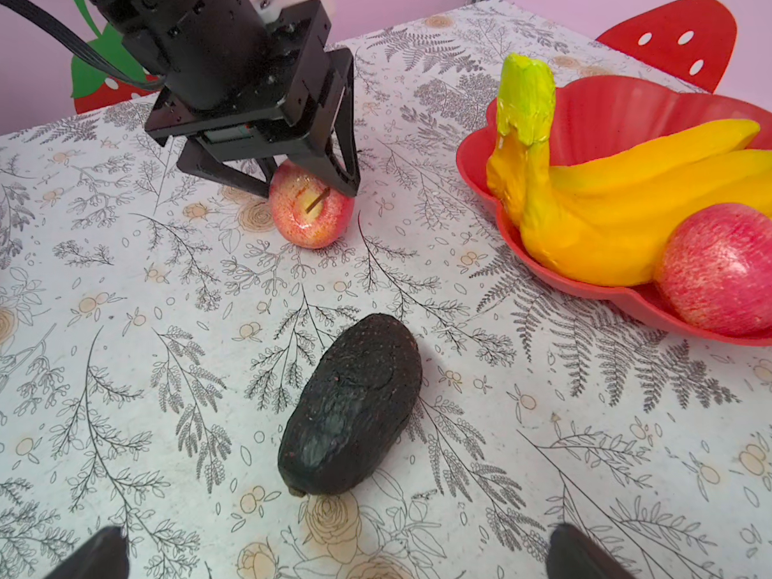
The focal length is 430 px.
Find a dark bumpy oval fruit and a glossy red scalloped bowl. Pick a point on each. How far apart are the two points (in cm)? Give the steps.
Dark bumpy oval fruit: at (351, 408), depth ≈ 18.9 cm
Glossy red scalloped bowl: at (627, 107), depth ≈ 35.4 cm
Difference in the image plane ≈ 30.5 cm
Depth difference = 35.4 - 18.9 = 16.5 cm
Straight-line distance = √(difference in the image plane² + depth difference²) = √(30.5² + 16.5²) = 34.7 cm
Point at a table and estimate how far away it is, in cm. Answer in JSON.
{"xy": [594, 439], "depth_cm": 22.7}
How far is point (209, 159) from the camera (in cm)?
26.5
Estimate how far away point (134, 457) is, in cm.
22.9
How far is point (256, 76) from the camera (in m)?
0.211
